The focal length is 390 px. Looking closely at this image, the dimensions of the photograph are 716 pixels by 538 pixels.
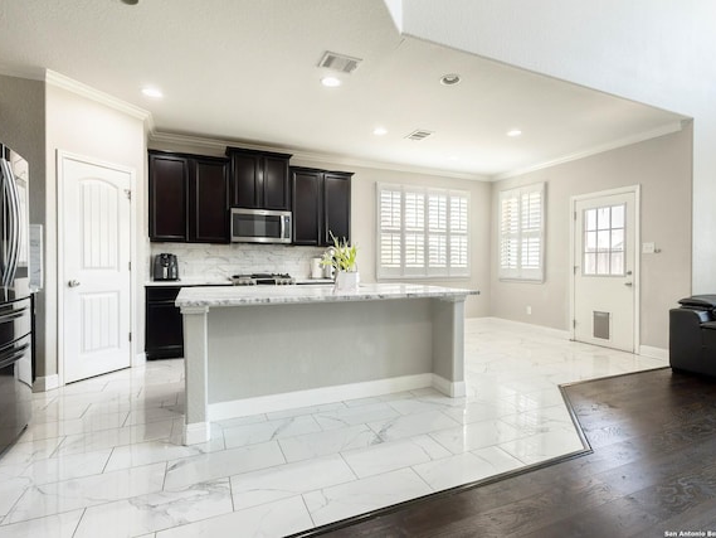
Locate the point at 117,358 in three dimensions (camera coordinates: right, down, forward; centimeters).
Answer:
(-243, 91, 401)

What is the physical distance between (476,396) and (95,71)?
13.6 ft

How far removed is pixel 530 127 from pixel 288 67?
9.38 feet

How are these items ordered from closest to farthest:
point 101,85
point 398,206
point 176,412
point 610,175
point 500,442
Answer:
point 500,442 → point 176,412 → point 101,85 → point 610,175 → point 398,206

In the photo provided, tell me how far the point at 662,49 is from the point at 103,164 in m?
5.81

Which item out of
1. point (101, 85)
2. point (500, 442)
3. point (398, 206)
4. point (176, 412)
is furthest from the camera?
point (398, 206)

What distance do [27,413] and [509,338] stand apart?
17.5ft

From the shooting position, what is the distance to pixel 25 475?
2.07m

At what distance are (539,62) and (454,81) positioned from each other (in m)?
0.69

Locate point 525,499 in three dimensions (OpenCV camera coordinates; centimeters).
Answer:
(79, 108, 180)

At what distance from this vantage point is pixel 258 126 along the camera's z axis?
458cm

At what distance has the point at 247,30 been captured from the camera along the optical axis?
2688mm

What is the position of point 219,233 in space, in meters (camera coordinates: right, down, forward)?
(-1.75, -0.45, 4.97)

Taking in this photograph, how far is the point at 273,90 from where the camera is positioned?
3.60 meters

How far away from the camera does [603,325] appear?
16.6 ft

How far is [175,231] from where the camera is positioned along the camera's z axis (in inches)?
187

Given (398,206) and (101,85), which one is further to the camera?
(398,206)

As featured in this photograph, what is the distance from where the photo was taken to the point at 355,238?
5922 mm

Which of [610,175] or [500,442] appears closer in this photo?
[500,442]

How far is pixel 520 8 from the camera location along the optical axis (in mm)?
3164

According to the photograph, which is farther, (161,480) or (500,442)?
(500,442)

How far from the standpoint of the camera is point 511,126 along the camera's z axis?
4.40m

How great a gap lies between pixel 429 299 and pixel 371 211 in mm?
2951
